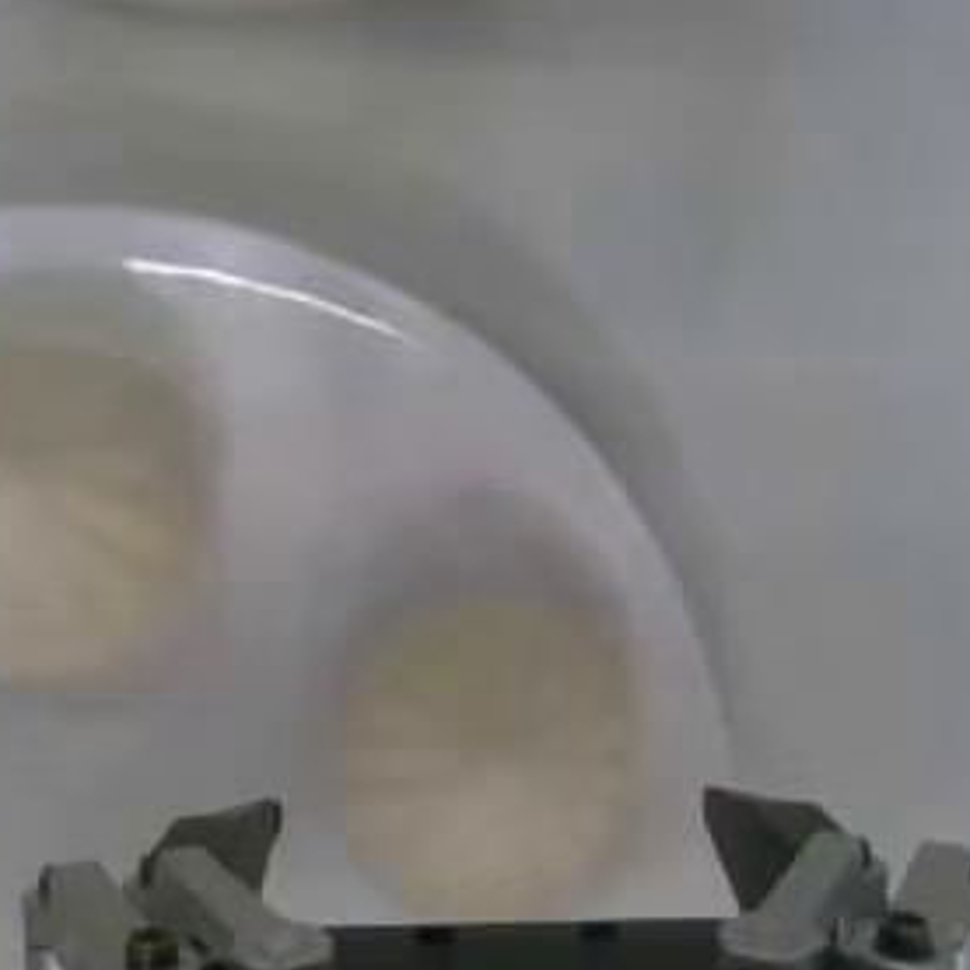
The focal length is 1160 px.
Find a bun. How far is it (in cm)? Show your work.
Pixel: (492, 747)
Edges: (344, 754), (635, 754)
Span in pixels = 635 - 344 = 291 px
True span ≈ 7.8 cm
Distance from the camera = focal length × true span / span in pixels = 1160 × 7.8 / 291 = 31.1 cm
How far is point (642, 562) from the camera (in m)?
0.311
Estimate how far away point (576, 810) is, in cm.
31.1
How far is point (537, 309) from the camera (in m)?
0.337
